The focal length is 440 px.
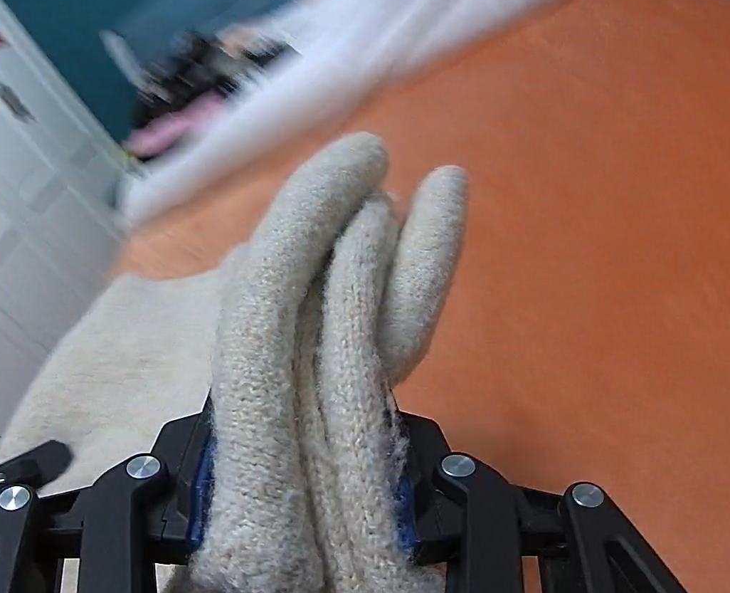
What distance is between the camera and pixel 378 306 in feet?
0.343

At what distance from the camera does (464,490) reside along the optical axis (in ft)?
0.259

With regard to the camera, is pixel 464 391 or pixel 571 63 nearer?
pixel 464 391

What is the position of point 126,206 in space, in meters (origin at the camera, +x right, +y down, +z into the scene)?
(-0.654, -0.248, 1.063)

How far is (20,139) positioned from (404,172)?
1649mm

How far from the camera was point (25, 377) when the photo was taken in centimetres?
110.5

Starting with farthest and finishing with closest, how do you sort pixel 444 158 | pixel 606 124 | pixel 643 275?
pixel 444 158 → pixel 606 124 → pixel 643 275

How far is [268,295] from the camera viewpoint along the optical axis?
95 mm

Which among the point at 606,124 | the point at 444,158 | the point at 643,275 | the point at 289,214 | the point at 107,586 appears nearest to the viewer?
the point at 107,586

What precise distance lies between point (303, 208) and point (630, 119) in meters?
0.585

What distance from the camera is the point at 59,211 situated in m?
1.462

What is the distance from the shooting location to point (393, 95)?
89.5 centimetres

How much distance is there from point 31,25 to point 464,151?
2.188 m

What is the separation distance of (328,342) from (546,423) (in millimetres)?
278

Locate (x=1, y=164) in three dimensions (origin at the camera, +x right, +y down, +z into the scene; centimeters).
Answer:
(-136.7, -50.0, 118.8)

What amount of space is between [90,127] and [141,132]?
1004 millimetres

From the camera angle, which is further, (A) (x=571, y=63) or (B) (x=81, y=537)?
(A) (x=571, y=63)

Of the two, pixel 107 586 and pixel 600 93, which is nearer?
pixel 107 586

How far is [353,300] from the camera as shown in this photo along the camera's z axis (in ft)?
0.328

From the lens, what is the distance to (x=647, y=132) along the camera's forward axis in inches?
17.98

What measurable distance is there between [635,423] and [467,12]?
3.261 feet

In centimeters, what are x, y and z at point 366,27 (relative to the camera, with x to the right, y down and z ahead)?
(2.3, -63.3, 90.1)

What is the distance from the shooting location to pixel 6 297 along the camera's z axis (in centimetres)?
111.8
